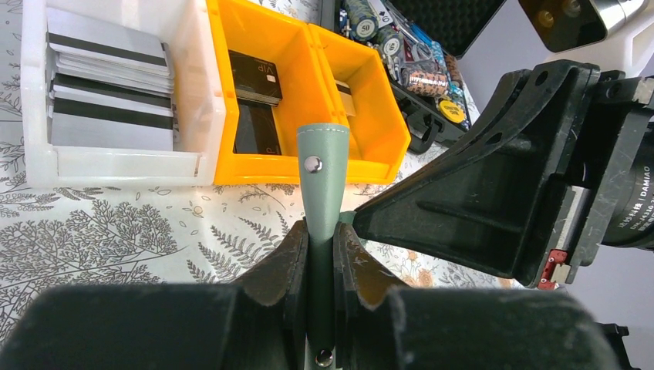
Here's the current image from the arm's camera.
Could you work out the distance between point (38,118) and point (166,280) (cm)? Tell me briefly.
Around 13.9 centimeters.
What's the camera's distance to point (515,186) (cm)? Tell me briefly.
About 16.0 centimeters from the camera.
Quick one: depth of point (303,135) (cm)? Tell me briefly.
12.7 centimeters from the camera.
